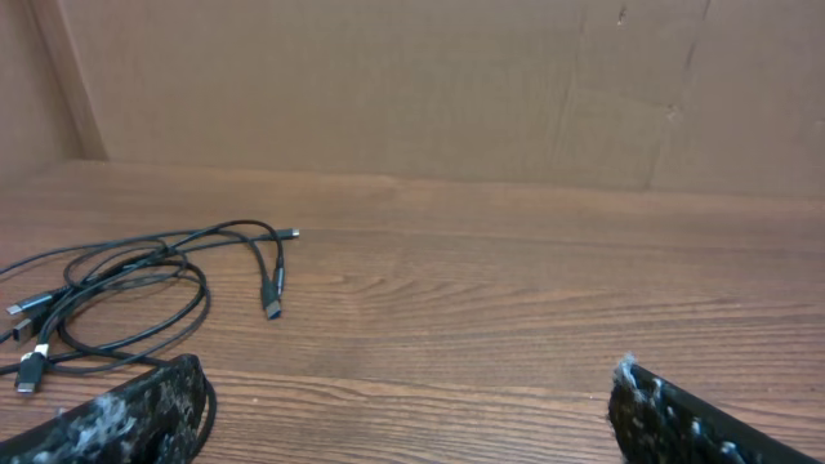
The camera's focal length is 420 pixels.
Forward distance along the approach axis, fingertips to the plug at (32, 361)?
5.8 in

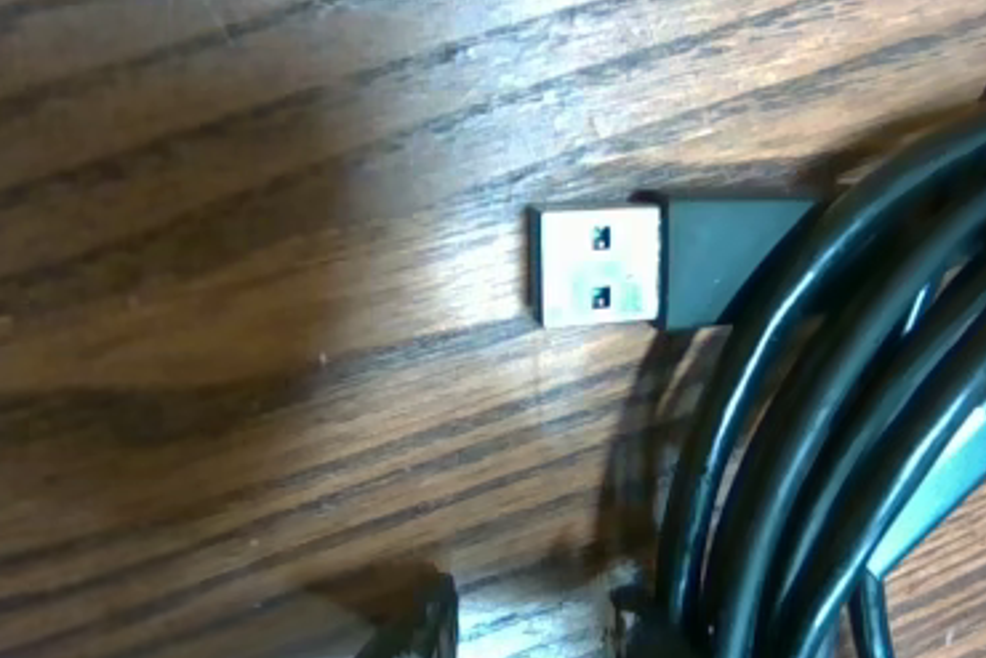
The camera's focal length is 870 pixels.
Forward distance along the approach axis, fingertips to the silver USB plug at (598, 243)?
0.5 in

